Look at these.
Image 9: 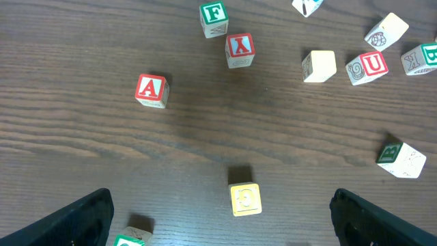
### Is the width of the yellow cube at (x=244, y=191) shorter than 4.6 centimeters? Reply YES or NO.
YES

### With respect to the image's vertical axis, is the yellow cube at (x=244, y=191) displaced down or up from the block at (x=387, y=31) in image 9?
down

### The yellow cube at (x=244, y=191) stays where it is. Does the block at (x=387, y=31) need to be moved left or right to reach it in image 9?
left

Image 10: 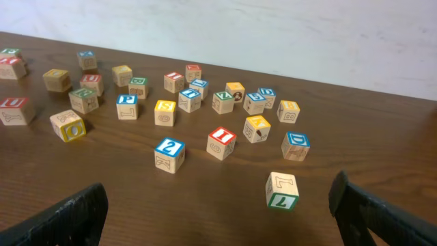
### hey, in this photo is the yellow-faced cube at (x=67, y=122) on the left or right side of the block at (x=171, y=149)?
left

